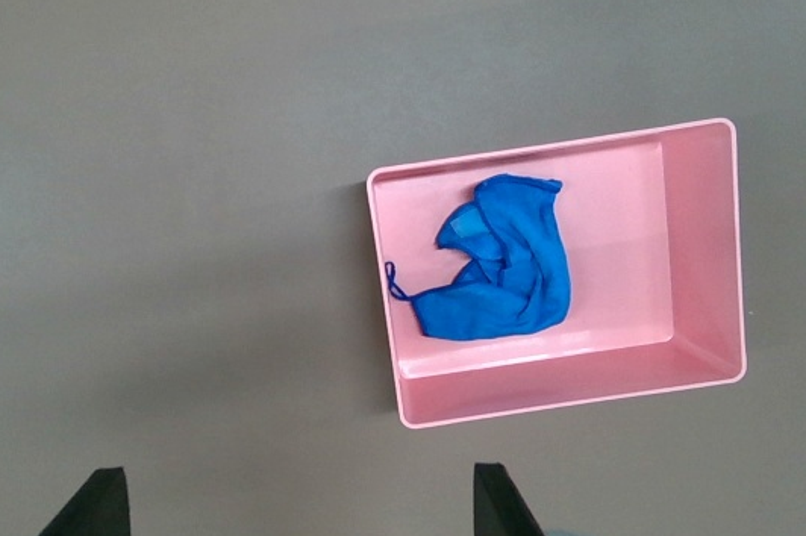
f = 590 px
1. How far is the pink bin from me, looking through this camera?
24.2 inches
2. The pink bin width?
13.3 inches
